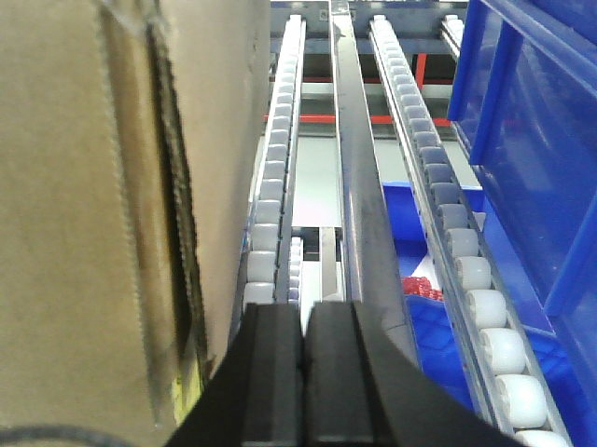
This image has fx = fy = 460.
Distance of pixel <534, 225> from the lens?
The distance between the lens and pixel <534, 225> is 35.5 cm.
i need the depth for pixel <552, 155>
The camera sees pixel <552, 155> at a depth of 32.5 cm.
Find the distance between pixel <534, 225> and pixel <552, 155>.
Going straight from pixel <534, 225> to pixel <552, 155> covers 5.9 cm.
Distance between pixel <486, 370> and pixel <462, 53> please
The Euclidean distance from pixel <486, 370> to pixel <462, 53> measures 33.8 cm.
Which is the far one, pixel <195, 384> or pixel <229, 188>?
Of pixel <195, 384> and pixel <229, 188>, the more distant from the viewpoint is pixel <229, 188>.
Need depth of pixel <462, 53> from the camera.
The distance from the camera to pixel <462, 53> is 49.9 cm.
Compared with pixel <486, 370>, is pixel <89, 410> farther from the camera?
nope
